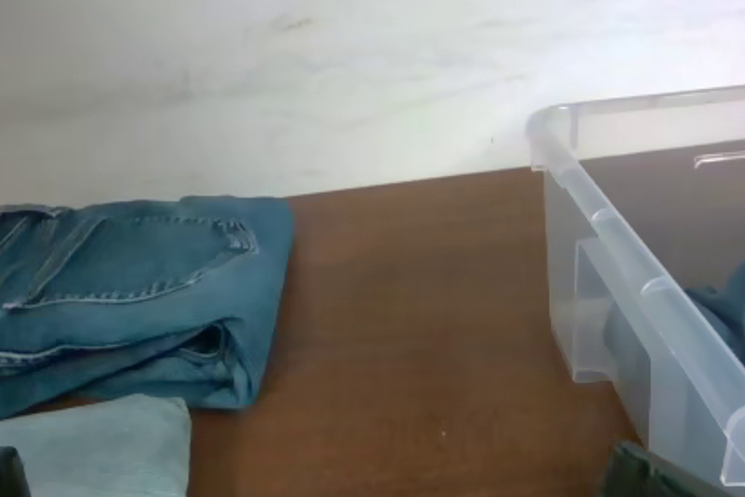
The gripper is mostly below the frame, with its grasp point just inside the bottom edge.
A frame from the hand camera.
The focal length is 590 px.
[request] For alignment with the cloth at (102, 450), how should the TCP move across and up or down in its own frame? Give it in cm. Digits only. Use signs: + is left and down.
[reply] +10.4, +13.0
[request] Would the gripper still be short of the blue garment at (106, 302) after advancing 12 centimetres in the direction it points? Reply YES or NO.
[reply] YES
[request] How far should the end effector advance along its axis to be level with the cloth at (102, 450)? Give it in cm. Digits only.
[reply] 14.3
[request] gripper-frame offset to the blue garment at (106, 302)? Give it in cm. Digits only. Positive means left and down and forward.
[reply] +13.6, +11.2, +25.6
